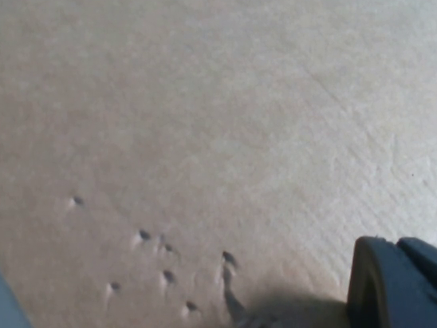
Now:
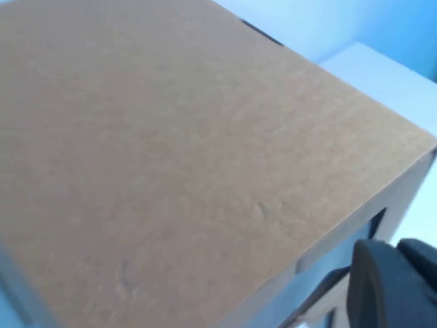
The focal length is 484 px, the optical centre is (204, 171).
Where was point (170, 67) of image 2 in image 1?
out of view
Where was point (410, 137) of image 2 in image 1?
out of view
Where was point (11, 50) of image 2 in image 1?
out of view
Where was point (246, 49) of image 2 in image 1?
out of view
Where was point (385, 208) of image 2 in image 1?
out of view
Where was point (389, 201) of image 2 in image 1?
out of view
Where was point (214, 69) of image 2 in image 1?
out of view
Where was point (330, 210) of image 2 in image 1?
out of view
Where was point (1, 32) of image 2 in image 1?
out of view
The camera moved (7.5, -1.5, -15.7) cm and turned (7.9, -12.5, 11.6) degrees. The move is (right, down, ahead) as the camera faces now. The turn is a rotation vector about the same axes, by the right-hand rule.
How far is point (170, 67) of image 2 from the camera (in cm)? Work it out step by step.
Same point in image 1: out of view, so can't triangulate
Depth ~ 40.7 cm
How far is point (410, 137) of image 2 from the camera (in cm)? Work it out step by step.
Same point in image 1: out of view, so can't triangulate
Depth ~ 35.2 cm
